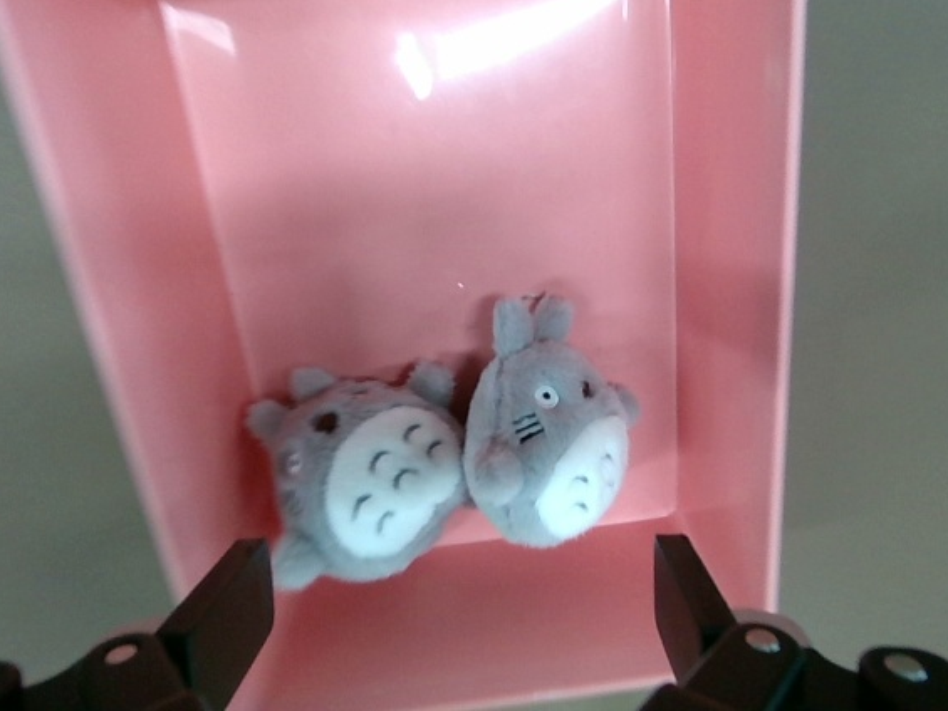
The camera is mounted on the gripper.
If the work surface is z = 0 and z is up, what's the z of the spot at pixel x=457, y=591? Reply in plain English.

Its height is 29 millimetres.

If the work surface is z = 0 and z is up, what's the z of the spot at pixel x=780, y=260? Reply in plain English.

Its height is 96 millimetres.

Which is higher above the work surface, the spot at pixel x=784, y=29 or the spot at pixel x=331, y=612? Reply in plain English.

The spot at pixel x=784, y=29 is higher.

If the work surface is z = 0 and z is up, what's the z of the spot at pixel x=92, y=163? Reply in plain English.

Its height is 67 millimetres.

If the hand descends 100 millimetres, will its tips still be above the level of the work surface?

yep

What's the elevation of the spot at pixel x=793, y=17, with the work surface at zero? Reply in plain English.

Its height is 99 millimetres.

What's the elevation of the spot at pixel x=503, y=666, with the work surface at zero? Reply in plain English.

It's 76 millimetres up.

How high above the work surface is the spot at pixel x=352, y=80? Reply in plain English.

Its height is 0 millimetres.

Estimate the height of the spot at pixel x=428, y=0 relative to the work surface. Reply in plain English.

It's 0 millimetres up.

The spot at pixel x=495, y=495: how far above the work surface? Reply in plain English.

It's 80 millimetres up.

